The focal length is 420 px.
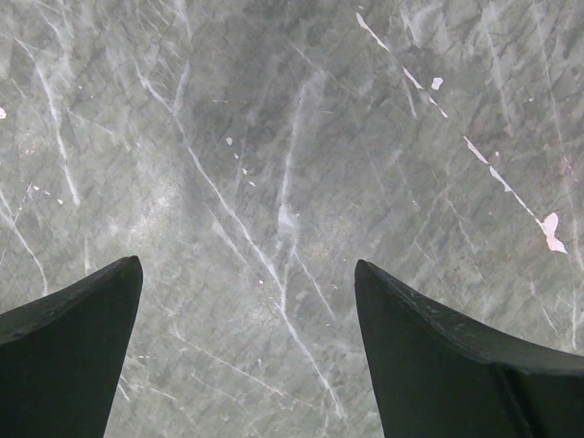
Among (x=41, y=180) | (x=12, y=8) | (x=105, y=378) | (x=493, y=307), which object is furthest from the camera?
(x=493, y=307)

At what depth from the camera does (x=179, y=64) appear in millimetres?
232

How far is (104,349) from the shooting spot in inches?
4.42

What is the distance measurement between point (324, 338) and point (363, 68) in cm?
18.1

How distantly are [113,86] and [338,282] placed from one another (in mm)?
187

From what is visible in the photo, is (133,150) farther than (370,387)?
No

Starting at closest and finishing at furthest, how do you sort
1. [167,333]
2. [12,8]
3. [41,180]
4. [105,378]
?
[105,378], [12,8], [41,180], [167,333]

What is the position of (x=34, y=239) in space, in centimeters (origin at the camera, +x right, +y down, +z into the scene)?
(-16.4, 1.3, 25.2)

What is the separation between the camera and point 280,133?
0.820 ft

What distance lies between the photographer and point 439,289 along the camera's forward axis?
0.965ft

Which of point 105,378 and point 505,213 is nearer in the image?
point 105,378

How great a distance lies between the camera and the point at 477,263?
0.291 meters

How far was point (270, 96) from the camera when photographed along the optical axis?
24.3cm

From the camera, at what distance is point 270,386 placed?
30.4 centimetres

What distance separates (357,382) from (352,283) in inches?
3.23

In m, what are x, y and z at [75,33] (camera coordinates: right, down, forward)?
(-0.120, -0.103, 0.221)

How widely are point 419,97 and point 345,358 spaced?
185mm

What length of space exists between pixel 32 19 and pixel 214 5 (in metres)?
0.100

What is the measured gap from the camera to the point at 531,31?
24.8 centimetres

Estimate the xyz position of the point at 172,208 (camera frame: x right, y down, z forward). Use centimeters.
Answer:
(-7.5, -0.6, 25.6)

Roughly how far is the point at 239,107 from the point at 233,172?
39mm

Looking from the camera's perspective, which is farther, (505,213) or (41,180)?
(505,213)

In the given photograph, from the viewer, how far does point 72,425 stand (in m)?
0.093
